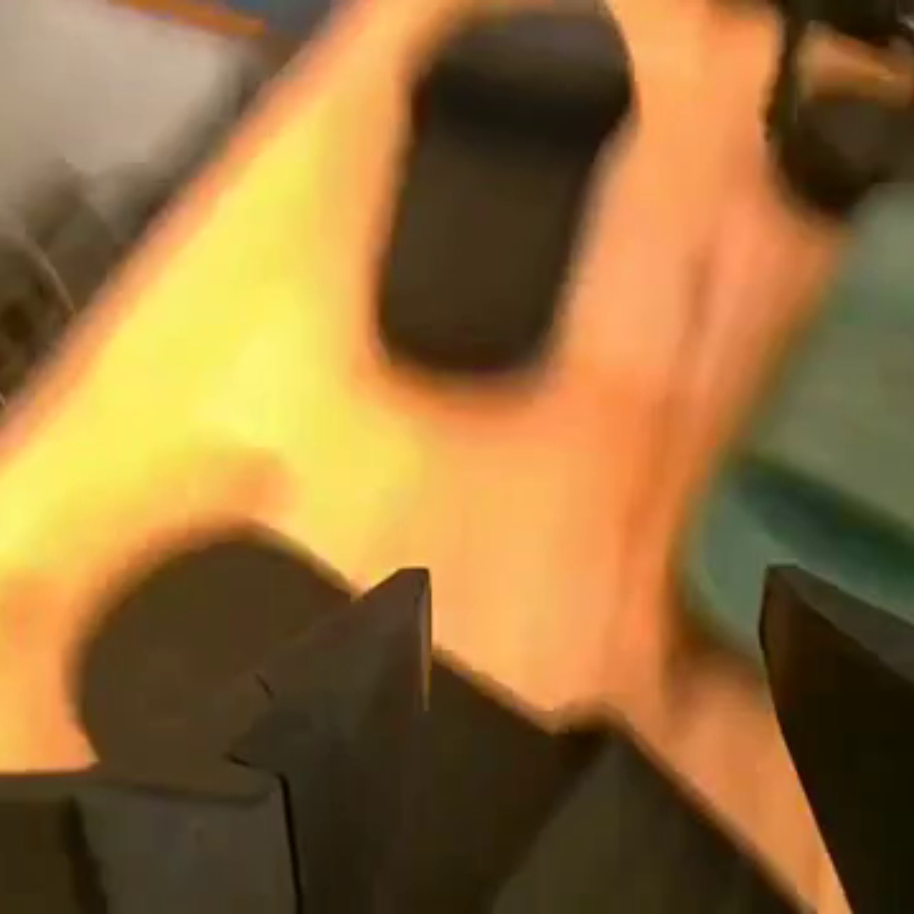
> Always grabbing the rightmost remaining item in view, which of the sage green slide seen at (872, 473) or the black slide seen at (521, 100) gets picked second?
the black slide
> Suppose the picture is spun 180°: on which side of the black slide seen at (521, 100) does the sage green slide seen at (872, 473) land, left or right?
left
